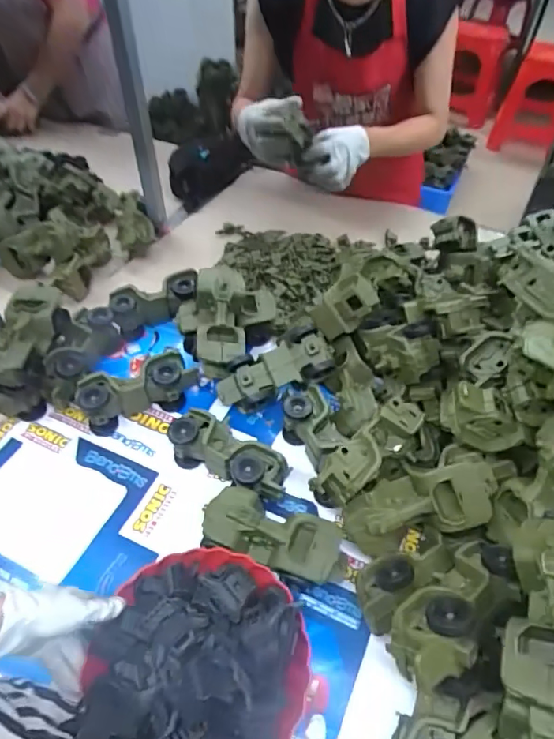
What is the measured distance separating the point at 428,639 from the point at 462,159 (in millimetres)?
2496

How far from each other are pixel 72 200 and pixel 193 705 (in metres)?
0.973

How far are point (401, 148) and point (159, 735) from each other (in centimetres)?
105.5

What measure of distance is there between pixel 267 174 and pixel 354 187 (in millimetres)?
244

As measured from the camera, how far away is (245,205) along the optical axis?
48.57 inches

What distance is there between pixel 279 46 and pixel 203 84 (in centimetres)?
150.0

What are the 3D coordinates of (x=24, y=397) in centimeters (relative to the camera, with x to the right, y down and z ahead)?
(-38.6, 4.3, 77.1)

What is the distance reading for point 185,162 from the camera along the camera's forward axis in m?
1.203

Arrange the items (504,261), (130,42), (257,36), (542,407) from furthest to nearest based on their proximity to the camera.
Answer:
(257,36)
(130,42)
(504,261)
(542,407)

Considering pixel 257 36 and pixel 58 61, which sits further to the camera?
pixel 58 61

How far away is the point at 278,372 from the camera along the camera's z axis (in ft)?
2.570

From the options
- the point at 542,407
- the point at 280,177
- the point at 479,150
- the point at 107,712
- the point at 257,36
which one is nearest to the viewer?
the point at 107,712

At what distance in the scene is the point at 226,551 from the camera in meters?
0.631

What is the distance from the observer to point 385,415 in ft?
2.189

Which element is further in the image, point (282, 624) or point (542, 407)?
point (542, 407)

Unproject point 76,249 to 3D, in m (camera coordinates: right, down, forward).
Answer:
(-0.390, -0.233, 0.983)

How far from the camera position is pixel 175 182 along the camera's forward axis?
1234mm

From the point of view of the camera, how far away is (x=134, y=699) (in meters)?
0.515

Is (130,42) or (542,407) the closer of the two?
(542,407)

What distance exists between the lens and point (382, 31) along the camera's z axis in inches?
36.30

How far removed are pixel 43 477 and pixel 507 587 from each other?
2.107 feet

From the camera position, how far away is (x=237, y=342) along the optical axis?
81.6 cm

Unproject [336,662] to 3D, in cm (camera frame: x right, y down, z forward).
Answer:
(7.0, 34.7, 59.6)
